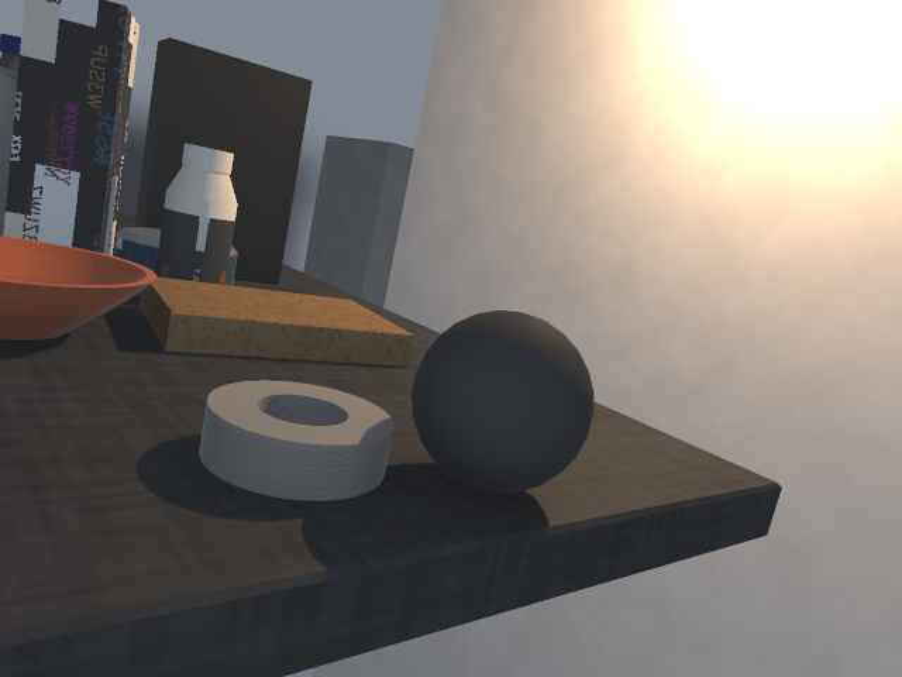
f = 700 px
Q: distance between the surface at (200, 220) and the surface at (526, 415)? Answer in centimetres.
around 29.2 cm

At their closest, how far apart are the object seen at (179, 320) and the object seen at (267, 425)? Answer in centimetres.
around 10.0 cm

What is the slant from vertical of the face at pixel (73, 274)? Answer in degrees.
around 48°

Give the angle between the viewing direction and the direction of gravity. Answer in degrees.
around 80°

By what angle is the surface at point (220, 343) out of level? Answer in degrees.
around 90°

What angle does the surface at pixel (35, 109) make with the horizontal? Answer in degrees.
around 90°

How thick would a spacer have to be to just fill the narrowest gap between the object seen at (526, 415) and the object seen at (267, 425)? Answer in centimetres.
around 0.7 cm

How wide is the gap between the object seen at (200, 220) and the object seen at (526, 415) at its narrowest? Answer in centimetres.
around 22.9 cm

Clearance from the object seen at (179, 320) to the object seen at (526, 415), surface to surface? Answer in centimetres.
around 12.5 cm

